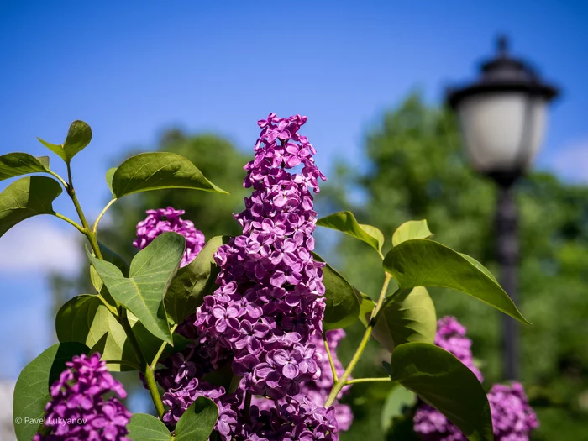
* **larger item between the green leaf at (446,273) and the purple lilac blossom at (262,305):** the purple lilac blossom
